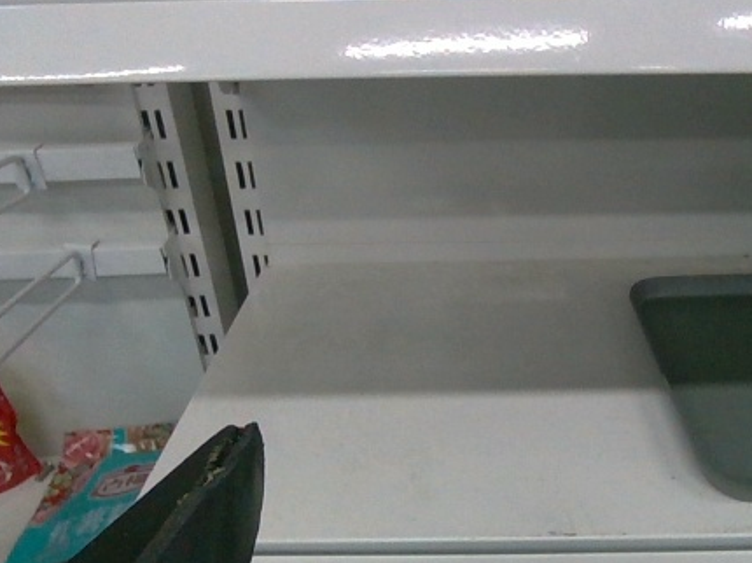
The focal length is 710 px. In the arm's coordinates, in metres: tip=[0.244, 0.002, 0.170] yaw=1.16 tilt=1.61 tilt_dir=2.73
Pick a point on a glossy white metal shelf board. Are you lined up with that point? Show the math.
Glossy white metal shelf board: pixel (427, 392)
Spot straight below the gripper: below the image
Error right in the image ≈ -0.045 m
Error up in the image ≈ 0.342 m
Image right, in the arm's axes = (cos(yaw), sin(yaw)) = (cos(1.16), sin(1.16)) = (0.399, 0.917)
Image up, in the arm's axes = (-sin(yaw), cos(yaw)) = (-0.917, 0.399)
Move = error right · image right + error up · image up = -0.045 · (0.399, 0.917) + 0.342 · (-0.917, 0.399) = (-0.332, 0.095) m
Goal = tip + move = (0.244, 0.002) + (-0.332, 0.095) = (-0.088, 0.097) m
Distance to move = √((-0.332)² + 0.095²) = 0.345 m
Lined up (within 0.02 m)? 0.345 ≥ 0.02, so no
